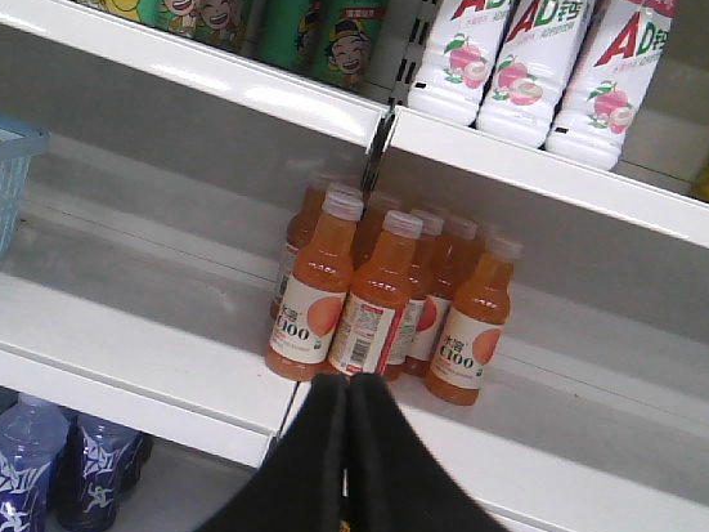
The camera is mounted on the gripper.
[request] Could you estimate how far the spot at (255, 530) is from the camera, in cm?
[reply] 6.9 centimeters
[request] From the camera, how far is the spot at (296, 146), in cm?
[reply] 83.4 centimeters
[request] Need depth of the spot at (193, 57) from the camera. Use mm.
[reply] 471 millimeters
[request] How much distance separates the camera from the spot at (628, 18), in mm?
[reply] 530 millimeters
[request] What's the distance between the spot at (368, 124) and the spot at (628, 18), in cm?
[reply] 24.2 centimeters
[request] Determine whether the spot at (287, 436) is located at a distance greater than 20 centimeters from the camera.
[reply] No
